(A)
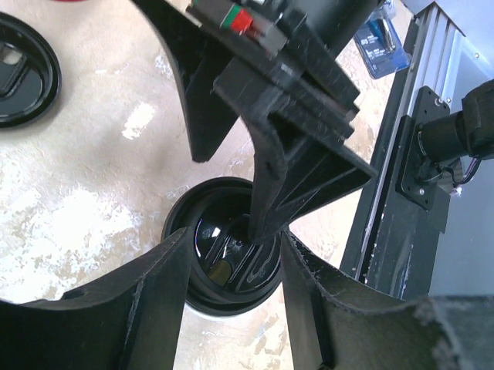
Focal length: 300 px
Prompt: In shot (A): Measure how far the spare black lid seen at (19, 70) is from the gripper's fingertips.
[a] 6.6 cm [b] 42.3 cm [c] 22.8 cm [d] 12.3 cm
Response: [c] 22.8 cm

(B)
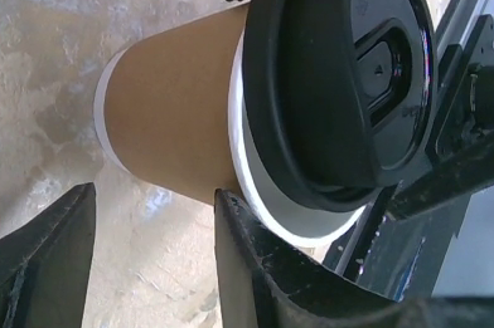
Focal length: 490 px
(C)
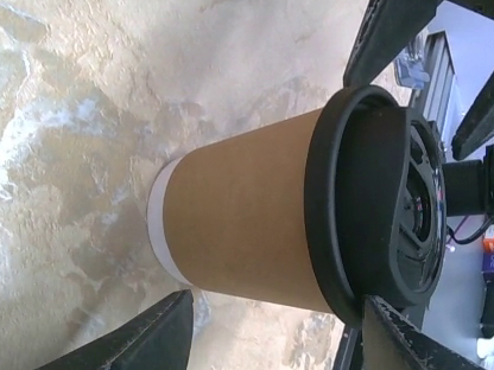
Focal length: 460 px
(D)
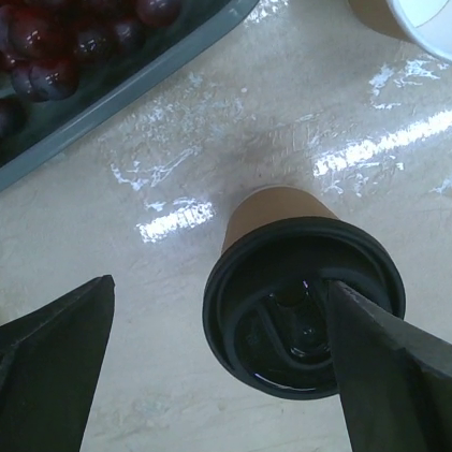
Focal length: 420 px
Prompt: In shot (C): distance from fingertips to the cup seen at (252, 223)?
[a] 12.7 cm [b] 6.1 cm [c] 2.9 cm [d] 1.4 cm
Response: [c] 2.9 cm

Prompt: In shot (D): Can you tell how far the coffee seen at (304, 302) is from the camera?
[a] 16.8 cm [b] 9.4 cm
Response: [a] 16.8 cm

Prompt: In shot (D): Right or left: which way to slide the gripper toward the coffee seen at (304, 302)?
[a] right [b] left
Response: [a] right

